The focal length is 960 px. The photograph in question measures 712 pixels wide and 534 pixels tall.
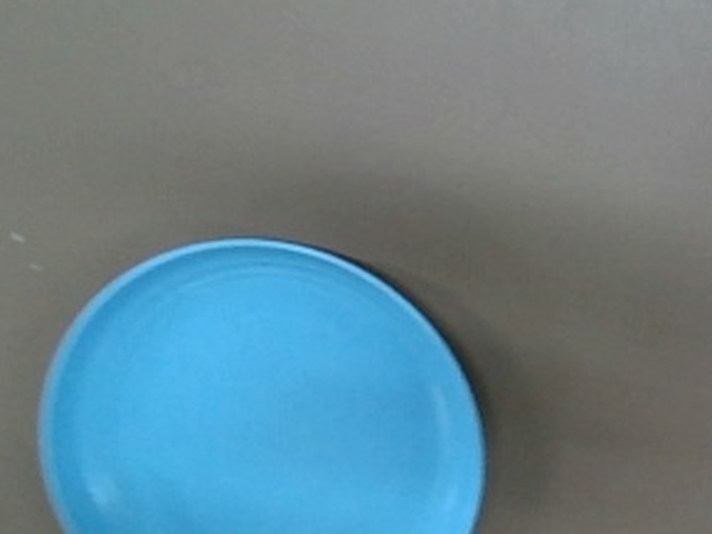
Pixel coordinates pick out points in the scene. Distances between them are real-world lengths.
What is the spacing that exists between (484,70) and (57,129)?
192 millimetres

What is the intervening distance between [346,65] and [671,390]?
8.03 inches

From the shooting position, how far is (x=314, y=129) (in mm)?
425

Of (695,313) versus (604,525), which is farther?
(604,525)

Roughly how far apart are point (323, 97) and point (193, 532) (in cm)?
21.6

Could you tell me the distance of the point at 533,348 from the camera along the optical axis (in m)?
0.43

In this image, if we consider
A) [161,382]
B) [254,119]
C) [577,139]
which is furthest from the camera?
[161,382]

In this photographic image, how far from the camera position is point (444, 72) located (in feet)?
1.33

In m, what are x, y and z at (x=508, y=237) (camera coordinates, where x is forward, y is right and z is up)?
(0.418, 0.068, 0.013)

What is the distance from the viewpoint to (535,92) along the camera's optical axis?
0.40 meters

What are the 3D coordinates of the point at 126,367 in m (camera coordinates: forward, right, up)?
(0.458, -0.102, -0.046)

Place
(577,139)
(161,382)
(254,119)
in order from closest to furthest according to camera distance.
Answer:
1. (577,139)
2. (254,119)
3. (161,382)

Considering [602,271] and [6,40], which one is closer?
[602,271]

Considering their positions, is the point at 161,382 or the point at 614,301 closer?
the point at 614,301

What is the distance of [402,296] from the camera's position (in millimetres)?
433

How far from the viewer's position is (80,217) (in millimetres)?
457

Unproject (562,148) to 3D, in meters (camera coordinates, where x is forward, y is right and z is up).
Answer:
(0.404, 0.089, 0.051)

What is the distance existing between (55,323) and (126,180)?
78 mm

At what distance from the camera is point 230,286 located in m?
0.44

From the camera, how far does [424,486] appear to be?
443 mm

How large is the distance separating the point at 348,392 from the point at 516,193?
0.389ft

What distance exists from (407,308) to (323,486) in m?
0.10

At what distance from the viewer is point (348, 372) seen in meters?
0.44
